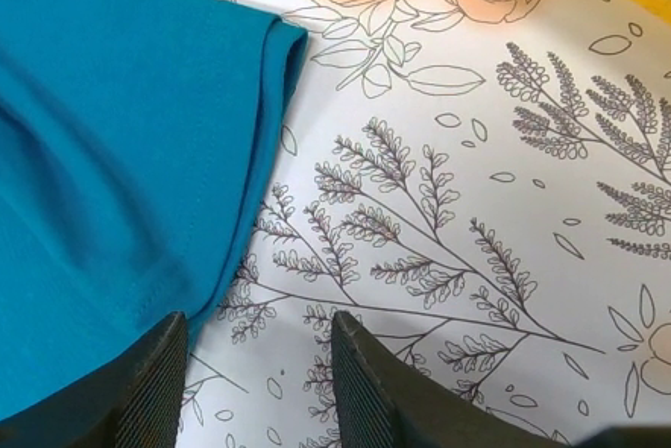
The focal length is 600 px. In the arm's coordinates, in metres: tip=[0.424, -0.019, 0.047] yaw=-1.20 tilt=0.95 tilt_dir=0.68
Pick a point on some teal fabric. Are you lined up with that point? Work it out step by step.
Teal fabric: pixel (28, 138)
Where the gripper would land if lowered vertically: (305, 312)
Offset right in the picture ≈ -0.107 m
Offset up in the picture ≈ 0.060 m
Picture right, in the arm's axes = (cos(yaw), sin(yaw)) = (cos(-1.20), sin(-1.20)) = (0.362, -0.932)
Picture up, in the arm's axes = (-sin(yaw), cos(yaw)) = (0.932, 0.362)
Move = offset right * picture right + offset up * picture up = -0.107 * (0.362, -0.932) + 0.060 * (0.932, 0.362) = (0.017, 0.121) m
Target = tip + move = (0.424, -0.019) + (0.017, 0.121) = (0.441, 0.102) m
Length of the move = sqrt(0.017^2 + 0.121^2) = 0.122 m
Lined up (within 0.02 m)? 0.122 >= 0.02, so no
